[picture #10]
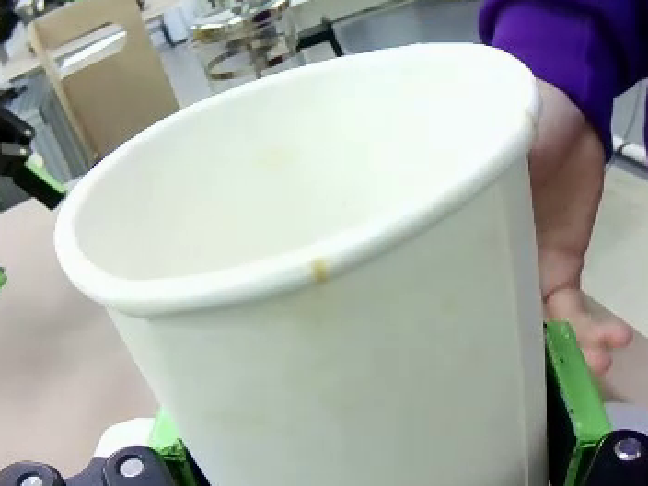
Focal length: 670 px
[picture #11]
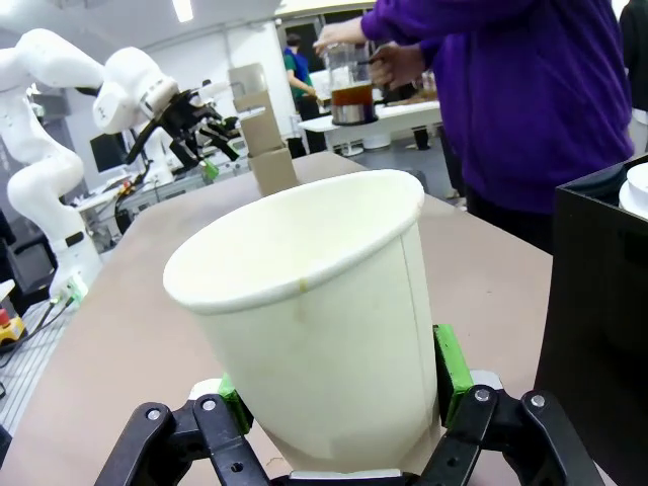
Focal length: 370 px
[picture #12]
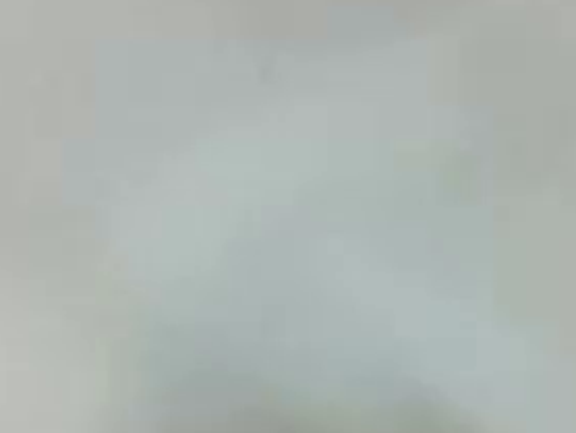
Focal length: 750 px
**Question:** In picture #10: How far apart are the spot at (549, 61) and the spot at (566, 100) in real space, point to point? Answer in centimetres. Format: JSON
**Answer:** {"answer_cm": 2.1}

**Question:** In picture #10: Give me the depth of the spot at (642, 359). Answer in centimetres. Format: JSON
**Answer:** {"answer_cm": 32.0}

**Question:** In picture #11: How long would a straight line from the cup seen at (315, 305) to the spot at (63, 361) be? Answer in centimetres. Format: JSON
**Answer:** {"answer_cm": 45.5}

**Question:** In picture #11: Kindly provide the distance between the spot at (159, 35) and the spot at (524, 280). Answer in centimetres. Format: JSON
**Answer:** {"answer_cm": 631.1}

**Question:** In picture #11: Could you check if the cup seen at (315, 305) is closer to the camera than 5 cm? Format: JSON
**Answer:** {"answer": false}

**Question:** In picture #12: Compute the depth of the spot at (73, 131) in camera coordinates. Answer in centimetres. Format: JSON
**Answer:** {"answer_cm": 25.3}

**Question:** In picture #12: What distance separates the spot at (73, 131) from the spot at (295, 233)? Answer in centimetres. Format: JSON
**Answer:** {"answer_cm": 8.4}

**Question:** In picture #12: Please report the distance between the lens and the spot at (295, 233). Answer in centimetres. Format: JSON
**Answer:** {"answer_cm": 25.2}

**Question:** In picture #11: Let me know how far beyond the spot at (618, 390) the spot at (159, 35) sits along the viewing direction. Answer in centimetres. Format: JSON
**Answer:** {"answer_cm": 464.4}

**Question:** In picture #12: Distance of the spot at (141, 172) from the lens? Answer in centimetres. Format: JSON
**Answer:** {"answer_cm": 25.2}

